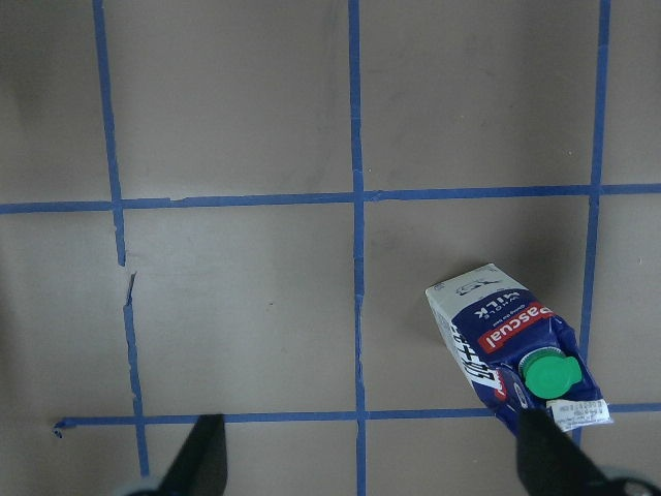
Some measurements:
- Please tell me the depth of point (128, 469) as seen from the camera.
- 53.8 centimeters
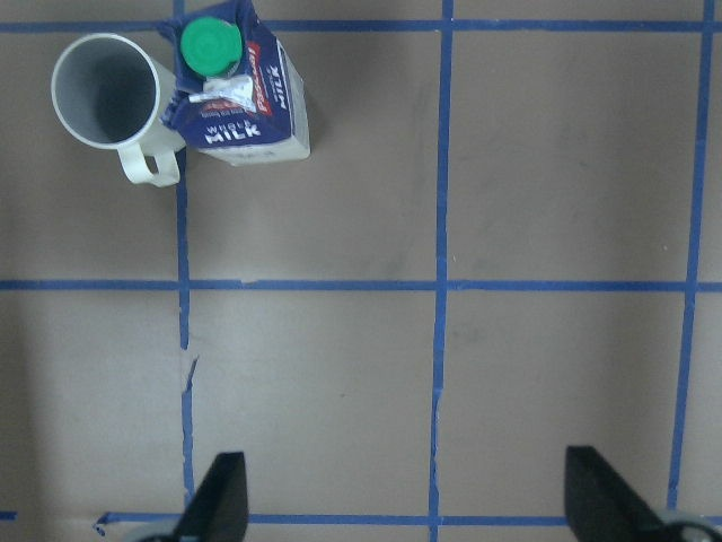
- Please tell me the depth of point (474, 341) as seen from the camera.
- 50.0 centimeters
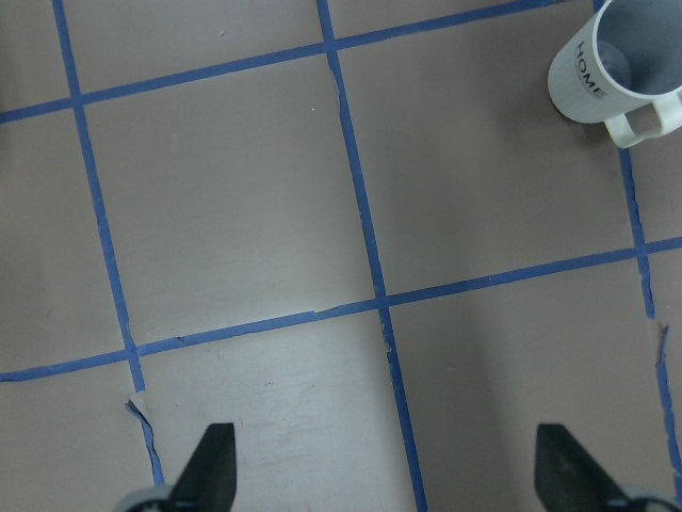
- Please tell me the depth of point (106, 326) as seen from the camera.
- 46.5 centimeters
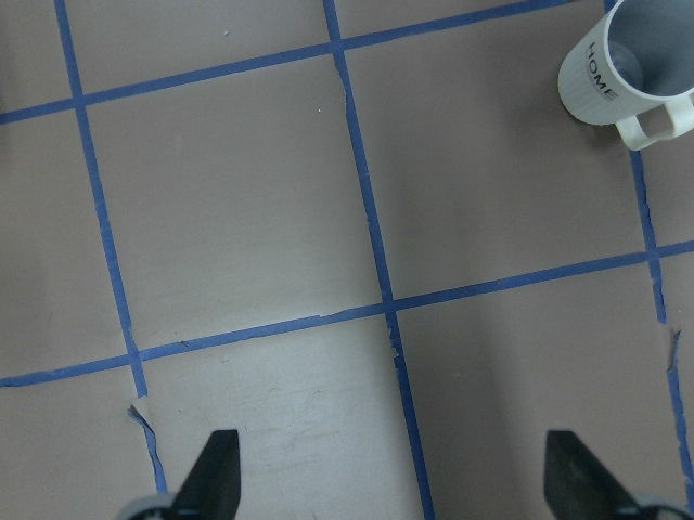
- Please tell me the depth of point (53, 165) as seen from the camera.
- 45.8 centimeters
